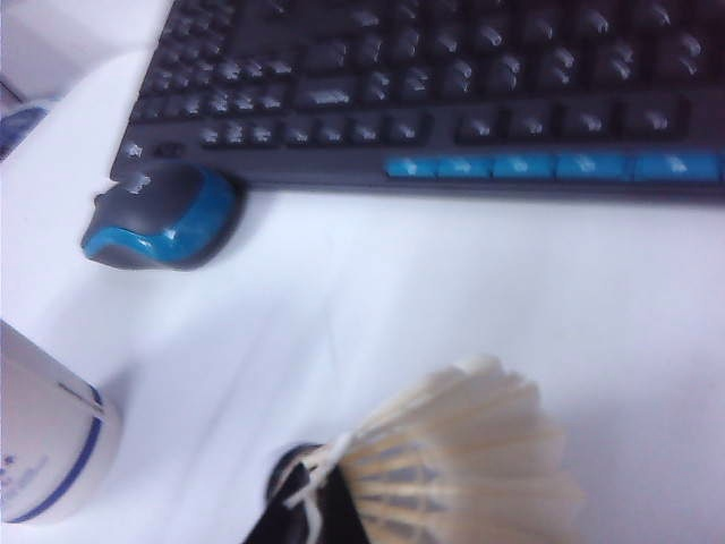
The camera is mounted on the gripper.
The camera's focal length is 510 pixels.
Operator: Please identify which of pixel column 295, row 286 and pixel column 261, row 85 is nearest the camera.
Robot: pixel column 295, row 286
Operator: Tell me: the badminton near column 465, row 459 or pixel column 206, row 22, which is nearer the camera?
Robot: the badminton near column 465, row 459
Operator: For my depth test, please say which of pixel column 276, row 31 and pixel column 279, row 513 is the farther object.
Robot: pixel column 276, row 31
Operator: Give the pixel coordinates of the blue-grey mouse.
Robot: column 164, row 218
